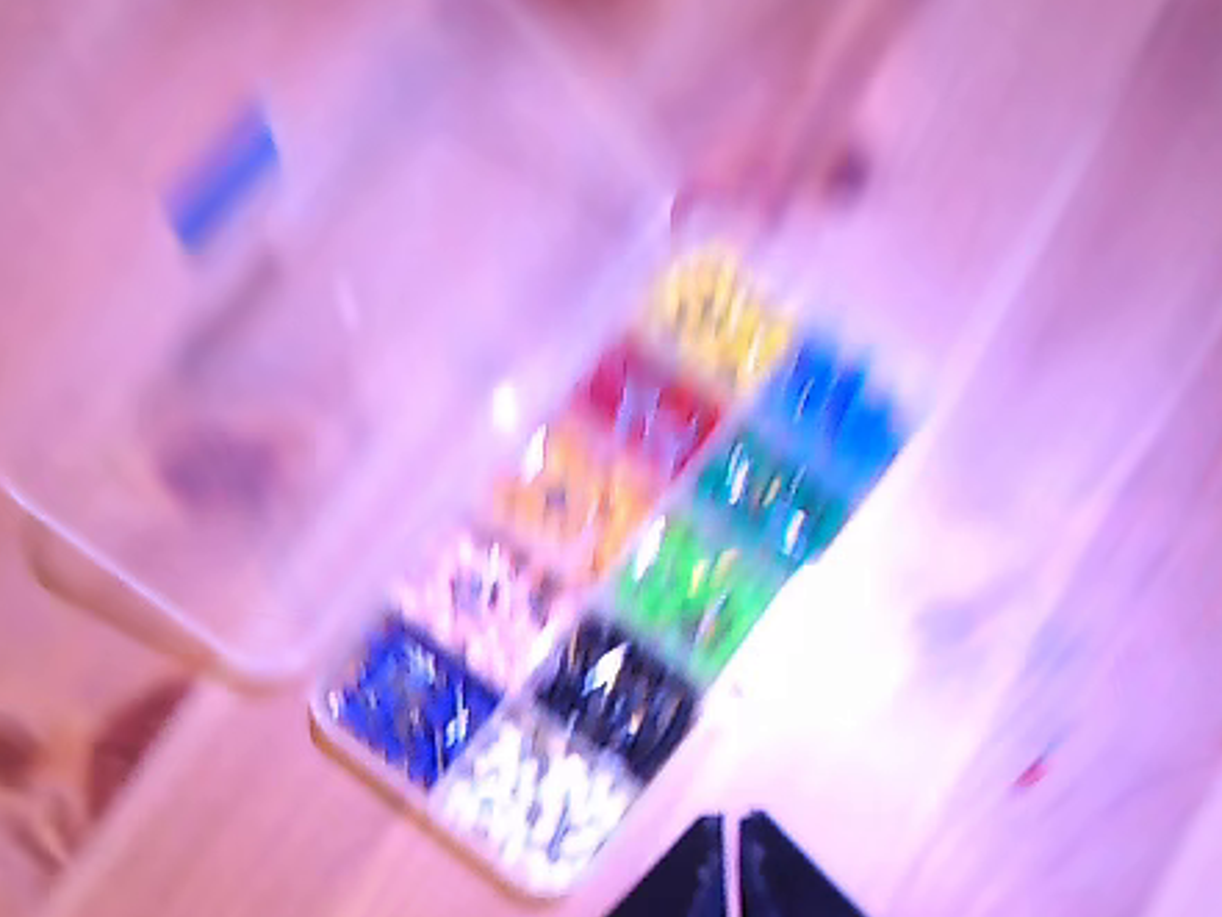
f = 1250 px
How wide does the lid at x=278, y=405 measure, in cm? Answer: 8.4 cm or so.
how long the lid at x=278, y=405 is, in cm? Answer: I'd guess 16.6 cm.
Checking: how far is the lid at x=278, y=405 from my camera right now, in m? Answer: Around 0.289 m.
